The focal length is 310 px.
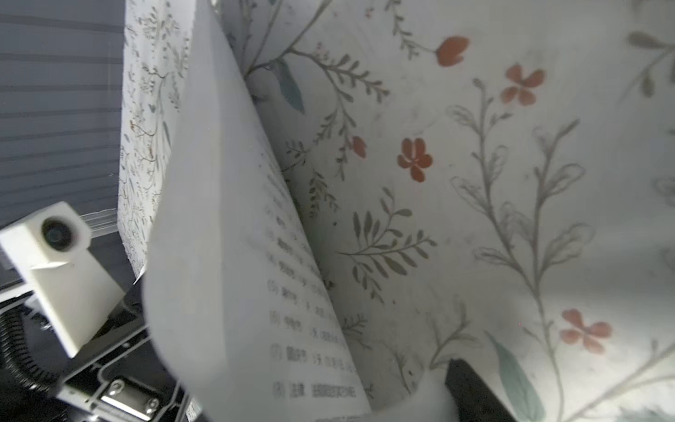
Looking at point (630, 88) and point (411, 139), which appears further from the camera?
point (411, 139)

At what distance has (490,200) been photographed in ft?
0.350

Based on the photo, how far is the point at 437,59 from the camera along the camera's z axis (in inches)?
4.23

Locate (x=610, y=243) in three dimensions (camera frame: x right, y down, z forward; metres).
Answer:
(0.078, 0.009, 0.084)

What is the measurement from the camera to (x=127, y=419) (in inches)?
6.99

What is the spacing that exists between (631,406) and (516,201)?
0.219 ft

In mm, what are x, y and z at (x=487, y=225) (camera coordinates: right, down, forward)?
(55, 5, 110)

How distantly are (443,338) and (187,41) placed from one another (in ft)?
0.914

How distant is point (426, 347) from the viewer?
0.148 metres

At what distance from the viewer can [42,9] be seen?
36.3 cm

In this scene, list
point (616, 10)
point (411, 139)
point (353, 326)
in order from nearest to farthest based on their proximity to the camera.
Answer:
point (616, 10), point (411, 139), point (353, 326)

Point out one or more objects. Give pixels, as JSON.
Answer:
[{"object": "files", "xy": [235, 265]}]

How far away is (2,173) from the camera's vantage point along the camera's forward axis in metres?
0.572

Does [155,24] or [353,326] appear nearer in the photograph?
[353,326]

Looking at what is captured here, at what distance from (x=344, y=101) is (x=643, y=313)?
12.9cm

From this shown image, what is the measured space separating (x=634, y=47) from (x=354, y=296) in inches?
5.97

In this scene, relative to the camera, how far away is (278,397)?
0.272 feet

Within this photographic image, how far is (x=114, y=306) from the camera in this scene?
224mm
